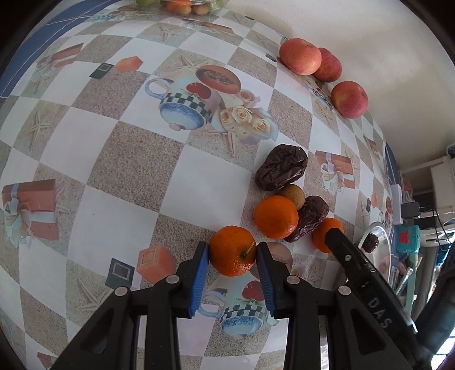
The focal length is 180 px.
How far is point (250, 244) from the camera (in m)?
0.11
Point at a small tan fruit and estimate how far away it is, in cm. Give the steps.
Location: (293, 194)
Opposite edges: (282, 187), (304, 202)
Size in the image = √((304 - 282)² + (202 - 187)²) = 27 px
Real size ≈ 2.4 cm
Distance from the camera = focal length × real size / size in the image = 180 × 2.4 / 27 = 16.0 cm
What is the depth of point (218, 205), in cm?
14.3
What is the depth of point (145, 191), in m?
0.12
